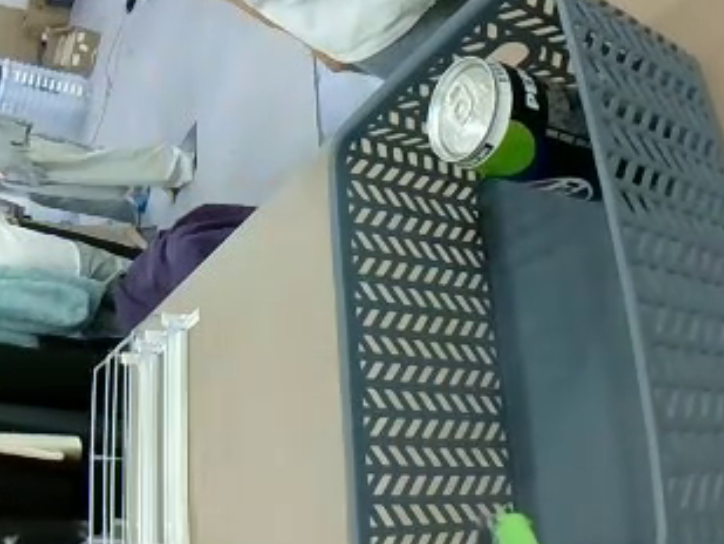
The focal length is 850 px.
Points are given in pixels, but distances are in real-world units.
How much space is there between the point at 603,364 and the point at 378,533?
164mm

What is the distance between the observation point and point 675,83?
437mm

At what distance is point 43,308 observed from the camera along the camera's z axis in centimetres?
230.5

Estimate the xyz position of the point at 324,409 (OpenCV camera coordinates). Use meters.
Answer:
(-0.033, 0.125, 0.765)

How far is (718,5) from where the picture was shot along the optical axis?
1.470 feet

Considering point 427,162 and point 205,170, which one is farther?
point 205,170

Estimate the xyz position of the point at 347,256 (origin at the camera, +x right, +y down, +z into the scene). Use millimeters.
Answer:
(-9, -9, 525)

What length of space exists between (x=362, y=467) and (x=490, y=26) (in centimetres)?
26.9

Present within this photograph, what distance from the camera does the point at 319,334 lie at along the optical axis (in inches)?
31.13

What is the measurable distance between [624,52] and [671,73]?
0.043 meters

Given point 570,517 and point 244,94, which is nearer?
point 570,517

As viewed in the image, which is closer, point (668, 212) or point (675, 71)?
point (668, 212)

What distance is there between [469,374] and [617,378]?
0.349 ft

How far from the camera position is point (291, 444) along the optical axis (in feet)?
2.649

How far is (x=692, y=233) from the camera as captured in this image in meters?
0.386

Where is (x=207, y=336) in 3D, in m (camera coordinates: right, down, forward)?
(-0.190, 0.080, 1.031)

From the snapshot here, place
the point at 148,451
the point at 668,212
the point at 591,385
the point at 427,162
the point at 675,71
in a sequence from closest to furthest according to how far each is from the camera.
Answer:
the point at 668,212
the point at 675,71
the point at 591,385
the point at 427,162
the point at 148,451

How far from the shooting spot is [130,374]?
1272 millimetres

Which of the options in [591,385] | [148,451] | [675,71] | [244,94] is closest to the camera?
[675,71]

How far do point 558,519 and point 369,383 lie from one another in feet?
0.476

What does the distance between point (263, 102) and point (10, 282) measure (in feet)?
4.549

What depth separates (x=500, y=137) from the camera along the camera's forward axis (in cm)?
44.3

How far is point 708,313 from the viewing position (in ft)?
1.208
